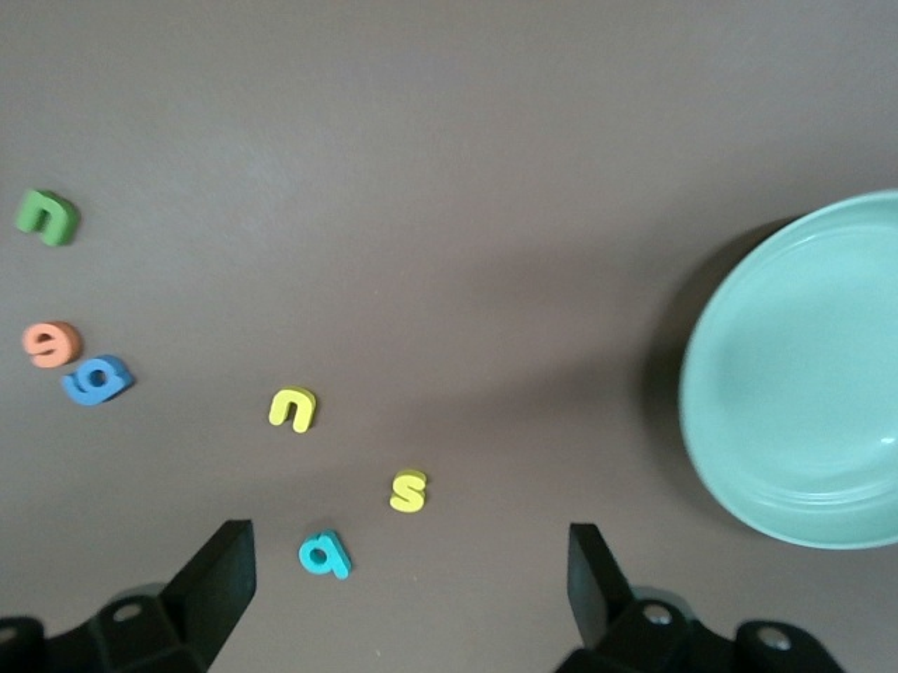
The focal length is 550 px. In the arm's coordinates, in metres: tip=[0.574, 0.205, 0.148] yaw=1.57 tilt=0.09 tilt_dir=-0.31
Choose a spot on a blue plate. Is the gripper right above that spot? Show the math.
Blue plate: at (790, 379)
Where the gripper would land: (438, 387)
Offset right in the picture ≈ 0.202 m
Offset up in the picture ≈ 0.005 m
Picture right, in the arm's axes = (cos(yaw), sin(yaw)) = (cos(1.57), sin(1.57)) = (0.001, 1.000)
Picture up, in the arm's axes = (-sin(yaw), cos(yaw)) = (-1.000, 0.001)
Move = offset right × picture right + offset up × picture up = 0.202 × (0.001, 1.000) + 0.005 × (-1.000, 0.001) = (-0.005, 0.202) m
Target = tip + move = (0.574, 0.205) + (-0.005, 0.202) = (0.569, 0.407) m
Length of the move = √((-0.005)² + 0.202²) = 0.202 m
Lined up (within 0.02 m)? 0.202 ≥ 0.02, so no
